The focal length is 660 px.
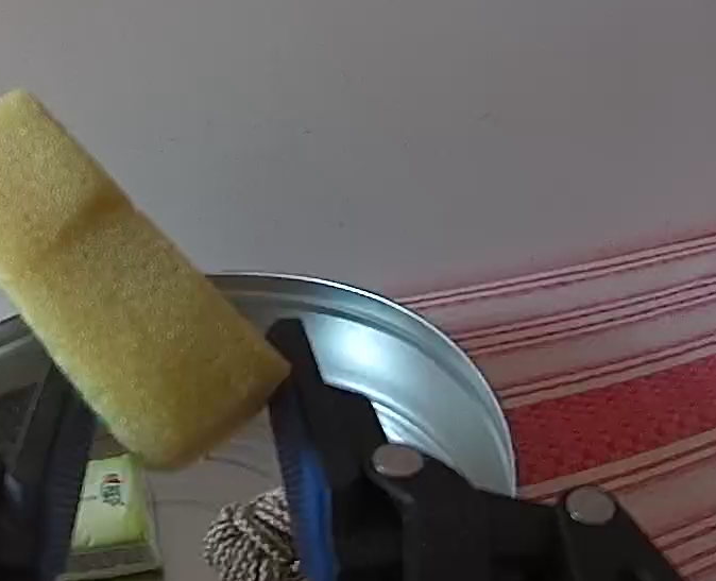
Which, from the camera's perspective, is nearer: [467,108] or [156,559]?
[156,559]

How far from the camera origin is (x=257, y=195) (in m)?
0.385

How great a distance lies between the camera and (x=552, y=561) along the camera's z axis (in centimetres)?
8.0

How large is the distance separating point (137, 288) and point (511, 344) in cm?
31.2

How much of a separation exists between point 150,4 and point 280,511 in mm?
265

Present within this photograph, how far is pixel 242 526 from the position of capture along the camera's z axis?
0.221 meters

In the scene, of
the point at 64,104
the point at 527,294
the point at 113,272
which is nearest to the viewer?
the point at 113,272

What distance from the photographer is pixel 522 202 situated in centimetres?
41.6

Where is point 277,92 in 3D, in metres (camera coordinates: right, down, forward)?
(-0.043, -0.111, 0.354)

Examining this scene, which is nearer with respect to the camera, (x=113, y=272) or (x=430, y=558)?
(x=430, y=558)

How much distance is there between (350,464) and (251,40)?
11.81 inches

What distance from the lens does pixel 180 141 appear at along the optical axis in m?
0.360

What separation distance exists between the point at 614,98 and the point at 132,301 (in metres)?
0.379

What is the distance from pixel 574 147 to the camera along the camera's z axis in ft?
1.320

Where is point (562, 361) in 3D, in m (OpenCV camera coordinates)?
(0.118, 0.043, 0.360)

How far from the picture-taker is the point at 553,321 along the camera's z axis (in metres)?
0.393

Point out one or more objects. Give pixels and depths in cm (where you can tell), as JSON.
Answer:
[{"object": "green packet", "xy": [113, 510], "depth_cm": 23.7}, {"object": "tin", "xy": [421, 335], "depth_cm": 28.7}, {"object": "small rope ball", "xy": [251, 542]}]

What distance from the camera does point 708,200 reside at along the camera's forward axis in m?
0.445
